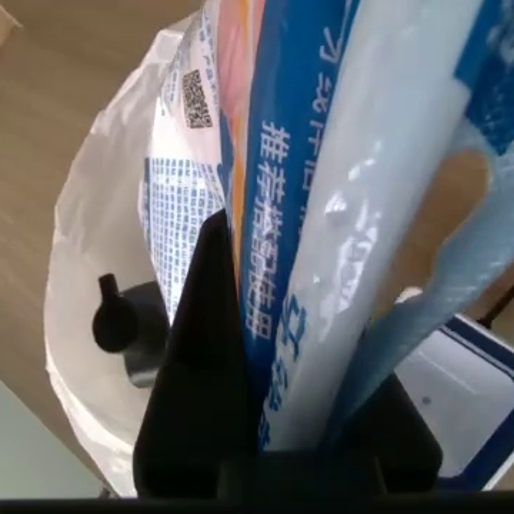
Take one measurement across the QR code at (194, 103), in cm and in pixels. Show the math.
Actual size ≈ 1.5 cm
Opposite edges: (187, 73), (201, 128)
Size in pixels = sqrt((201 - 187)^2 + (128 - 73)^2) = 57 px
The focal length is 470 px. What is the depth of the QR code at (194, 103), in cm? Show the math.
Depth = focal length * actual size / size in pixels = 470 * 1.5 / 57 = 12.4 cm
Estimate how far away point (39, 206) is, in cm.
47.5
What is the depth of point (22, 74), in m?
0.547
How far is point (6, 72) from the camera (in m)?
0.560
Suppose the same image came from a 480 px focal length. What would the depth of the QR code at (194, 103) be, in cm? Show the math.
Depth = focal length * actual size / size in pixels = 480 * 1.5 / 57 = 12.6 cm
